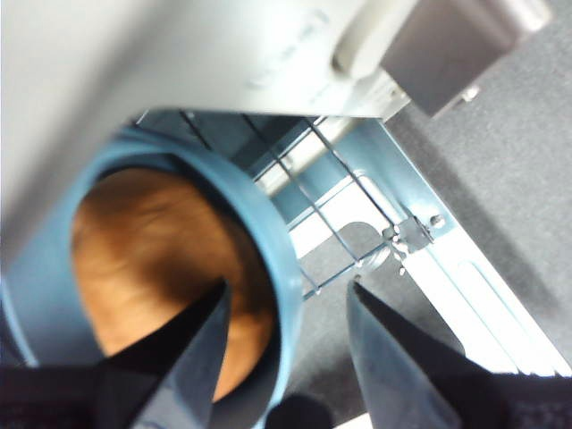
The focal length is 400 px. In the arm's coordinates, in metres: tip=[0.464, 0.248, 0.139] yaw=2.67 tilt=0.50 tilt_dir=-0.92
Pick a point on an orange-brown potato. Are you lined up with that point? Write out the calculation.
Orange-brown potato: at (154, 245)
Where the gripper would land: (292, 291)
Error right in the picture ≈ -0.040 m
Error up in the picture ≈ 0.014 m
Picture right, in the arm's axes = (cos(yaw), sin(yaw)) = (cos(2.67), sin(2.67)) = (-0.891, 0.454)
Picture up, in the arm's axes = (-sin(yaw), cos(yaw)) = (-0.454, -0.891)
Move = error right × picture right + error up × picture up = -0.040 × (-0.891, 0.454) + 0.014 × (-0.454, -0.891) = (0.029, -0.031) m
New position = tip + move = (0.464, 0.248) + (0.029, -0.031) = (0.493, 0.217) m
Distance to move = √(0.029² + (-0.031)²) = 0.042 m
Lined up (within 0.02 m)? 0.042 ≥ 0.02, so no
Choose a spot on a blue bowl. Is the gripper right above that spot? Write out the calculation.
Blue bowl: at (48, 325)
Where the gripper would land: (292, 291)
Error right in the picture ≈ -0.090 m
Error up in the picture ≈ -0.022 m
Picture right, in the arm's axes = (cos(yaw), sin(yaw)) = (cos(2.67), sin(2.67)) = (-0.891, 0.454)
Picture up, in the arm's axes = (-sin(yaw), cos(yaw)) = (-0.454, -0.891)
Move = error right × picture right + error up × picture up = -0.090 × (-0.891, 0.454) + (-0.022) × (-0.454, -0.891) = (0.090, -0.021) m
New position = tip + move = (0.464, 0.248) + (0.090, -0.021) = (0.554, 0.227) m
Distance to move = √(0.090² + (-0.021)²) = 0.092 m
Lined up (within 0.02 m)? 0.092 ≥ 0.02, so no
